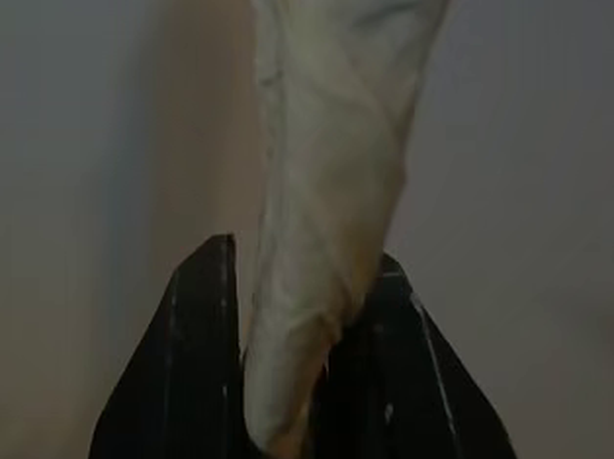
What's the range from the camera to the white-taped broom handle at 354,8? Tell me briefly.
Approximately 6.4 cm.
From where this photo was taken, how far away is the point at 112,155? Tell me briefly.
The point at 112,155 sits about 18.4 cm away.
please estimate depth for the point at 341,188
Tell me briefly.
Estimated at 6.8 cm.
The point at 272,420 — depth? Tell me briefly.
7.4 cm, roughly.
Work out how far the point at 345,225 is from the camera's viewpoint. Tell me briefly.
About 6.9 cm from the camera.
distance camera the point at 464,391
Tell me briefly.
7.7 cm.
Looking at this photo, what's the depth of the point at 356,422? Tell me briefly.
Around 7.6 cm.
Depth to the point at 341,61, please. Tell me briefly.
6.5 cm from the camera.
